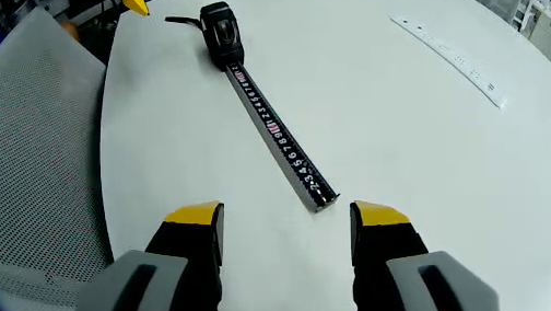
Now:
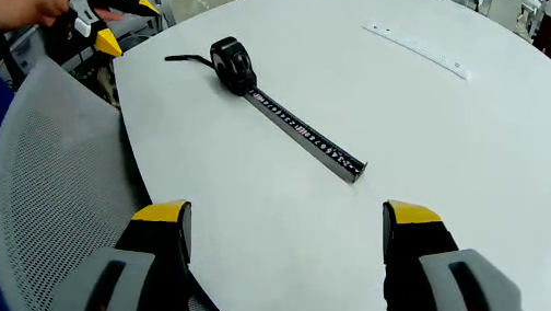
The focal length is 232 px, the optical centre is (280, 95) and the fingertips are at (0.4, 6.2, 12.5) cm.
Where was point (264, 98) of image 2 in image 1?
[245, 78]
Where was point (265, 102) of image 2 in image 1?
[244, 83]
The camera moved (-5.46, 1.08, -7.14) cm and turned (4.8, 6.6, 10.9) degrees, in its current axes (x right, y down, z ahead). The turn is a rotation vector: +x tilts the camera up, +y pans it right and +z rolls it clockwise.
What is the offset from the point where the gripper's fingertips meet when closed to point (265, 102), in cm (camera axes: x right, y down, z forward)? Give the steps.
Same point in image 1: (244, 83)
Lens distortion: small
Without the rotation = (244, 83) rotated by (-4.8, -6.6, -10.9) degrees = (216, 112)
Disparity in x = 216 - 265 = -49 px
Pixels from centre = 216 - 280 = -64 px
Depth = (focal length * move right - pixels from centre * move ahead) / disparity = (232 * (-5.46) - (-64) * (-7.14)) / (-49) = (-1266.72 - 456.96) / (-49) = -1723.68 / (-49) = 35.2 cm
Right of the camera = (x - centre x) * depth / focal length = (265 - 280) * 35.2 / 232 = -2.3 cm
Down from the camera = (y - centre y) * depth / focal length = (102 - 95) * 35.2 / 232 = 1.1 cm
Offset = (right, down, depth) - fingertips = (-2.3, 1.1, 35.2) - (0.4, 6.2, 12.5) = (-2.7, -5.1, 22.7) cm
Is that point where the fingertips would close? no
